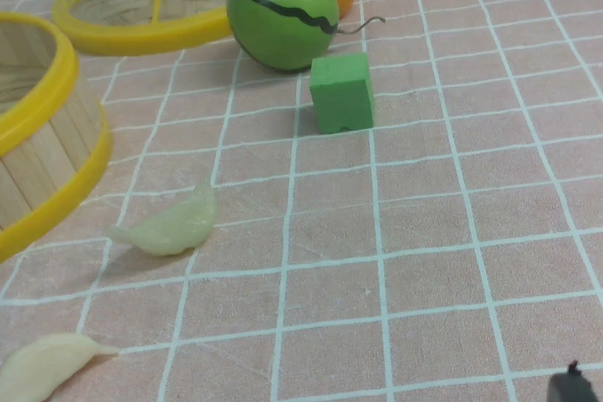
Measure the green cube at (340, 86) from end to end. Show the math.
True size: about 4.6 cm
Edge pixels: (336, 56), (346, 130)
Size in the image = sqrt((346 - 336)^2 + (130 - 56)^2) = 75 px
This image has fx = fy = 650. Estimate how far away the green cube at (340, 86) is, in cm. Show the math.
Depth = focal length * true size / size in the image = 650 * 4.6 / 75 = 39.9 cm
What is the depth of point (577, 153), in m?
0.365
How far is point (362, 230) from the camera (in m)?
0.341
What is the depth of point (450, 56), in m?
0.462
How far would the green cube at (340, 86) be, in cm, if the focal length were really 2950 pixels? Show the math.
Depth = focal length * true size / size in the image = 2950 * 4.6 / 75 = 180.9 cm
